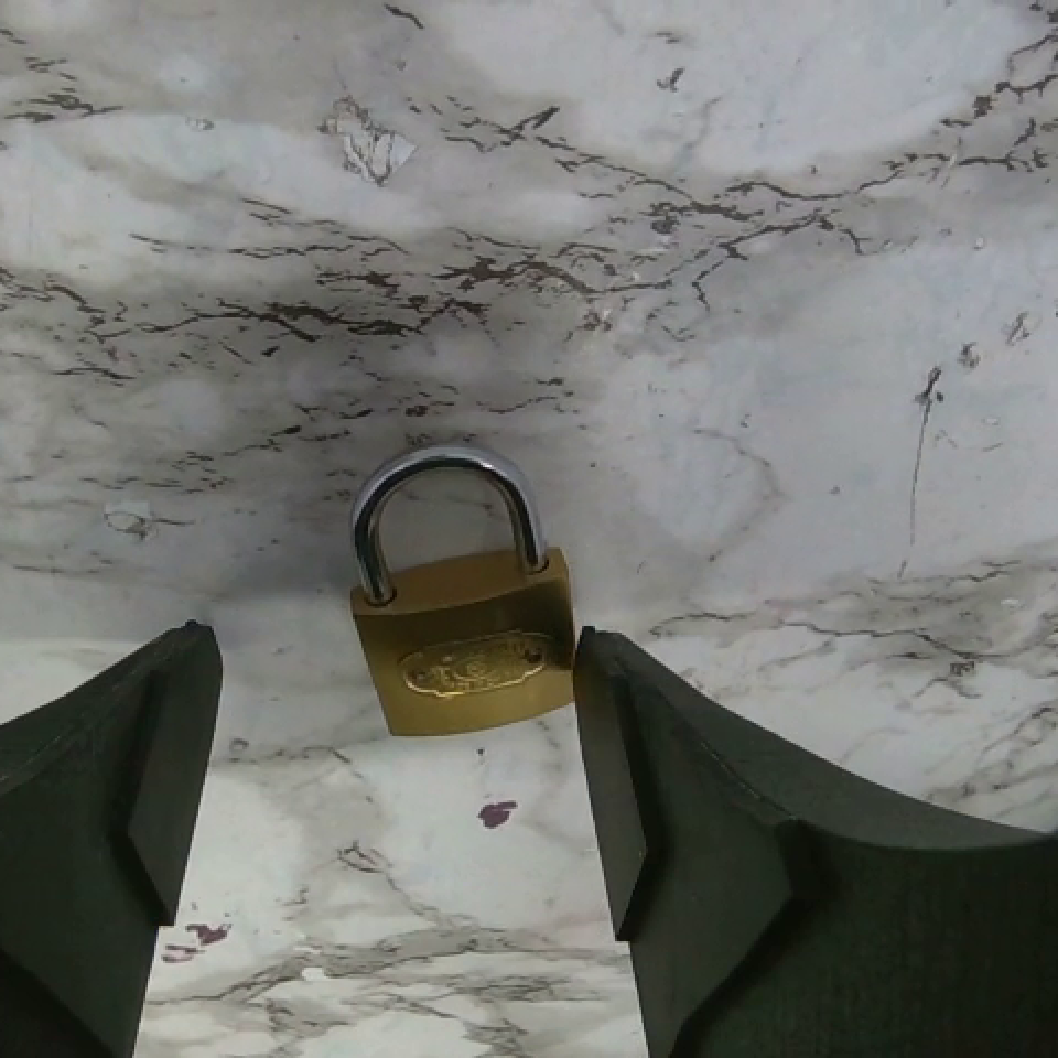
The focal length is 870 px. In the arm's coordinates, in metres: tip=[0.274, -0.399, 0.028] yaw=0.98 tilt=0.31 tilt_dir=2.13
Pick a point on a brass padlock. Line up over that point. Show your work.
Brass padlock: at (461, 649)
Spot straight below the gripper: (396, 648)
Error right in the image ≈ 0.011 m
Error up in the image ≈ -0.001 m
Image right, in the arm's axes = (cos(yaw), sin(yaw)) = (cos(0.98), sin(0.98)) = (0.557, 0.830)
Image up, in the arm's axes = (-sin(yaw), cos(yaw)) = (-0.830, 0.557)
Move = error right × image right + error up × image up = 0.011 × (0.557, 0.830) + (-0.001) × (-0.830, 0.557) = (0.007, 0.009) m
Target = tip + move = (0.274, -0.399) + (0.007, 0.009) = (0.281, -0.390) m
Distance to move = √(0.007² + 0.009²) = 0.011 m
Lined up before the move (within 0.02 m)? 0.011 < 0.02, so yes
